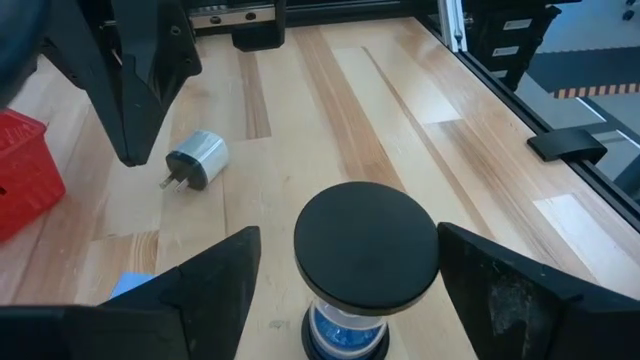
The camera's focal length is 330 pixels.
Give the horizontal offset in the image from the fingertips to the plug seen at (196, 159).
left by 0.097 metres
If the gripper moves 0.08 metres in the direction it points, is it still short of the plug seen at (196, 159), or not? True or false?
true
